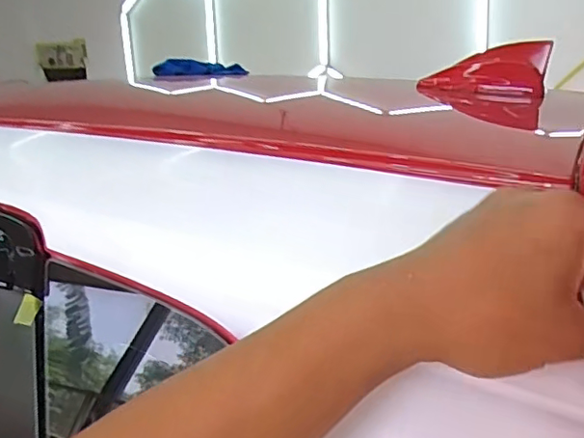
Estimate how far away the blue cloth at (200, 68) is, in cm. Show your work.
Edge pixels: (152, 70), (244, 68)
True size ≈ 20.6 cm
Size in pixels = √((244 − 152)² + (70 − 68)²) = 92 px
Focal length ≈ 560 px
Distance from the camera = focal length × true size ÷ size in pixels = 560 × 20.6 ÷ 92 = 125.4 cm
